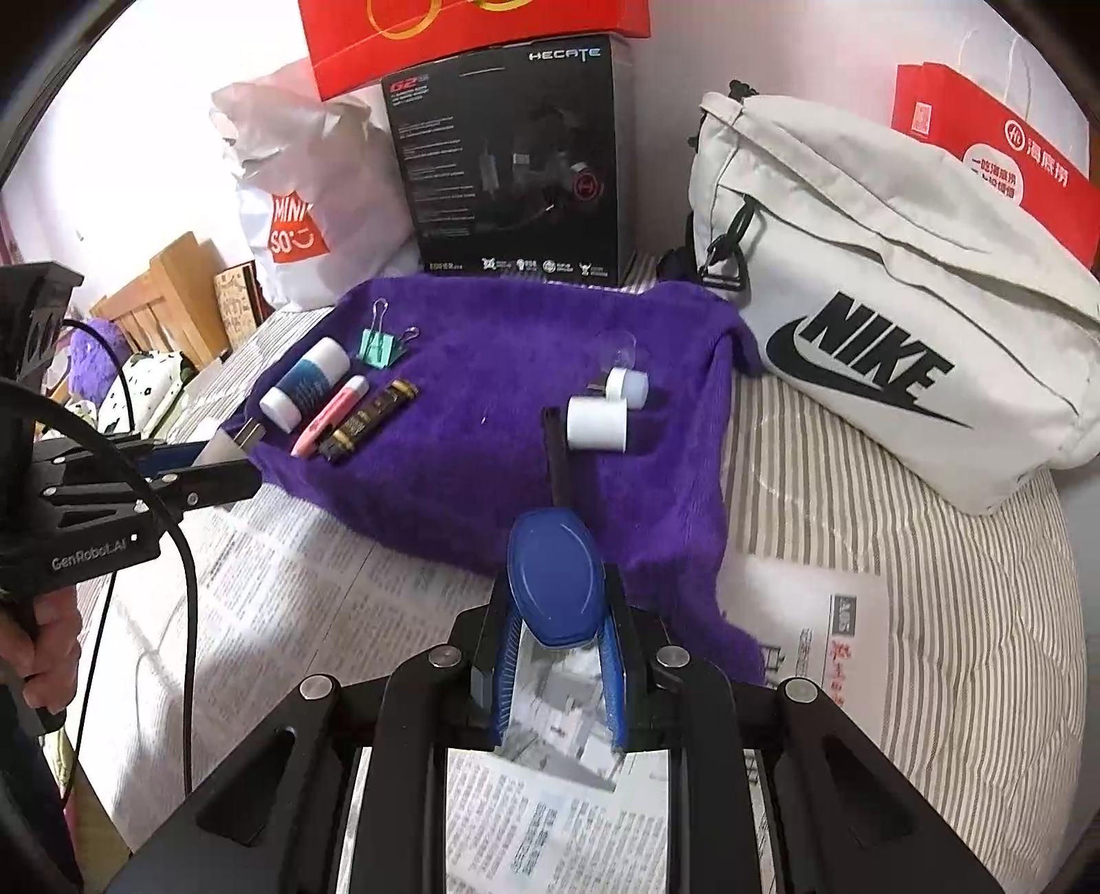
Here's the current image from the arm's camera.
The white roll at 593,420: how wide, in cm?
About 3.1 cm
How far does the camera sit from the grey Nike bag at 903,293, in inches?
About 6.3 in
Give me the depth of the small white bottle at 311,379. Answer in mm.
About 272 mm
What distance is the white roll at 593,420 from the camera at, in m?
About 0.219 m
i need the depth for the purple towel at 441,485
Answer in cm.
About 23.2 cm
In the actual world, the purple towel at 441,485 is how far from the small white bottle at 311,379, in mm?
About 146 mm
